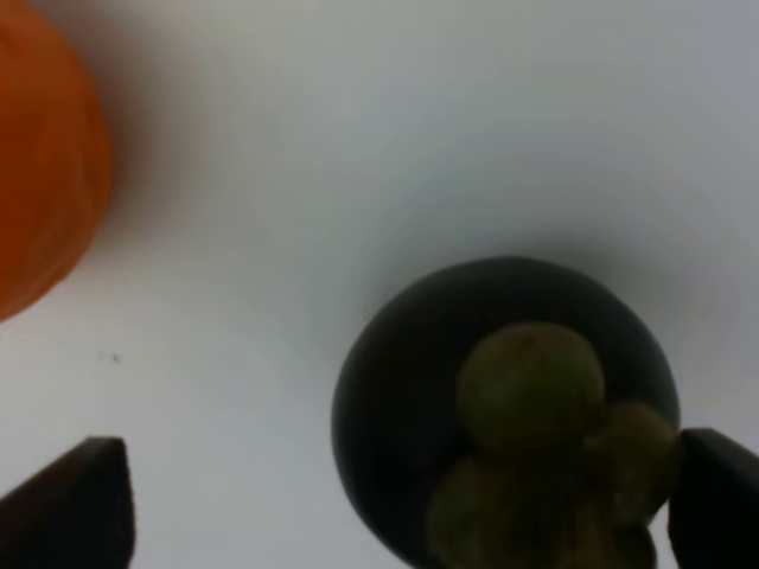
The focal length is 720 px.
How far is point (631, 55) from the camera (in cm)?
14.9
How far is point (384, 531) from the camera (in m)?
0.131
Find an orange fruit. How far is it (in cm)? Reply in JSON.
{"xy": [42, 179], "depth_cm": 11.7}
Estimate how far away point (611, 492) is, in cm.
11.0
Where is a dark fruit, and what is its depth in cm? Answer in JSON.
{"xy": [511, 416], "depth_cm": 11.4}
